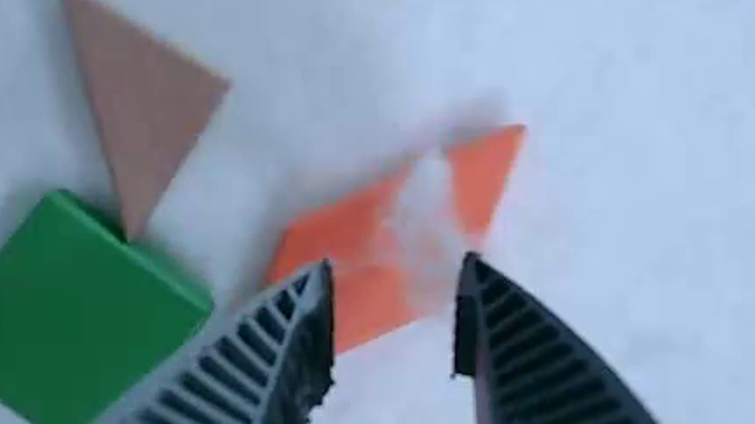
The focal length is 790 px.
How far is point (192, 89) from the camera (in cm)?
13.7
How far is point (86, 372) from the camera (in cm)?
13.6
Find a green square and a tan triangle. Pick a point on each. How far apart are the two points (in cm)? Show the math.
Green square: pixel (74, 311), depth ≈ 13.5 cm
Tan triangle: pixel (156, 98), depth ≈ 13.6 cm
Gap in the image plane ≈ 3.9 cm
Depth gap = 13.6 - 13.5 = 0.1 cm
Total distance = sqrt(gap in the image plane^2 + depth gap^2) = sqrt(3.9^2 + 0.1^2) = 3.9 cm
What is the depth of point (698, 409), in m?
0.16
